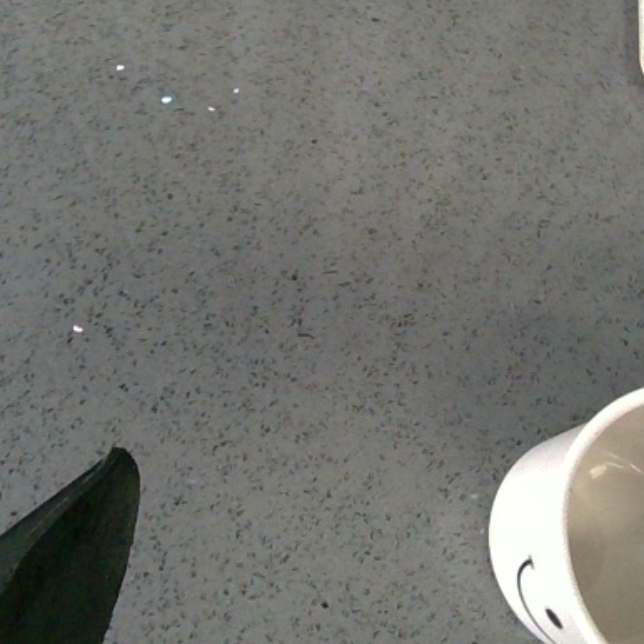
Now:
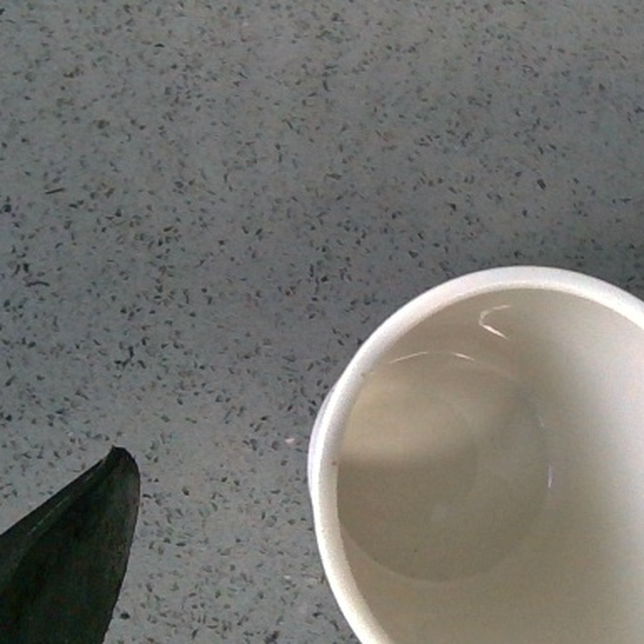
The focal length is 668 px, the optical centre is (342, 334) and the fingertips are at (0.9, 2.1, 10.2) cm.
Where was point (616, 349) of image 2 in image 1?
out of view
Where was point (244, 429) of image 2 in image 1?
[440, 479]
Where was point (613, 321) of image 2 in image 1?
out of view
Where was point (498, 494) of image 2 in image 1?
[640, 579]
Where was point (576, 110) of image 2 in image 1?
out of view
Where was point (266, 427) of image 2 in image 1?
[457, 482]
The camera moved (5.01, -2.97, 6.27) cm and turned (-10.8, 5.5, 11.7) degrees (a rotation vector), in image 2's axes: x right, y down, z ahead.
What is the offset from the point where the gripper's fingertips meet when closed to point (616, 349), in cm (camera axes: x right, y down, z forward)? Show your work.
Same point in image 1: out of view, so can't triangulate
Depth: about 15.6 cm
Right of the camera = (x - centre x) * depth / focal length = (616 - 342) * 15.6 / 668 = 6.4 cm
Down from the camera = (y - centre y) * depth / focal length = (349 - 334) * 15.6 / 668 = 0.4 cm
From the fingertips = (right, down, depth) - fingertips = (6.4, 0.4, 15.6) - (0.9, 2.1, 10.2) = (5.5, -1.7, 5.4) cm
Between the fingers? no
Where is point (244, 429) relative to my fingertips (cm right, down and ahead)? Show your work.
Same point in image 1: (440, 479)
Lens distortion: small
With the camera's turn undone = (440, 479) rotated by (10.8, -5.5, -11.7) degrees = (388, 335)
Parallax in x = 388 - 244 = 144 px
Pixels from centre = 388 - 342 = 46 px
Depth = (focal length * move right - pixels from centre * move ahead) / parallax = (668 * 5.01 - 46 * 6.27) / 144 = (3346.68 - 288.42) / 144 = 3058.26 / 144 = 21.2 cm
Right of the camera = (x - centre x) * depth / focal length = (244 - 342) * 21.2 / 668 = -3.1 cm
Down from the camera = (y - centre y) * depth / focal length = (429 - 334) * 21.2 / 668 = 3.0 cm
From the fingertips = (right, down, depth) - fingertips = (-3.1, 3.0, 21.2) - (0.9, 2.1, 10.2) = (-4.0, 0.9, 11.0) cm
Between the fingers? no
